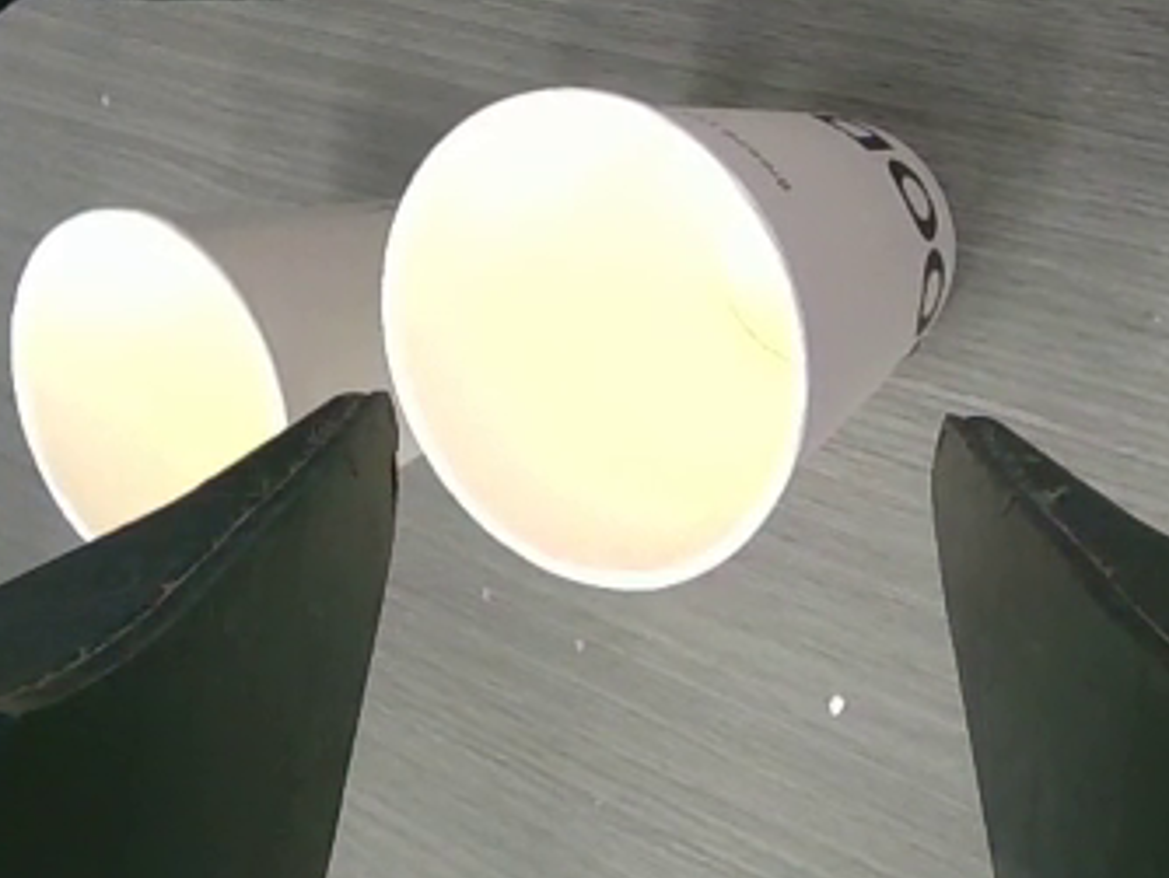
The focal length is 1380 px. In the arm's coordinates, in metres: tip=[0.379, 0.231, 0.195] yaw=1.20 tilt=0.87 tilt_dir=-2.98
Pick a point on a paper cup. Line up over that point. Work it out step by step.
Paper cup: pixel (610, 337)
Going straight down, the gripper lands at: (1087, 256)
Error right in the picture ≈ -0.071 m
Error up in the picture ≈ -0.011 m
Picture right, in the arm's axes = (cos(yaw), sin(yaw)) = (cos(1.20), sin(1.20)) = (0.362, 0.932)
Picture up, in the arm's axes = (-sin(yaw), cos(yaw)) = (-0.932, 0.362)
Move = error right × picture right + error up × picture up = -0.071 × (0.362, 0.932) + (-0.011) × (-0.932, 0.362) = (-0.015, -0.070) m
Target = tip + move = (0.379, 0.231) + (-0.015, -0.070) = (0.364, 0.161) m
Distance to move = √((-0.015)² + (-0.070)²) = 0.072 m
Lined up already (within 0.02 m)? 0.072 ≥ 0.02, so no
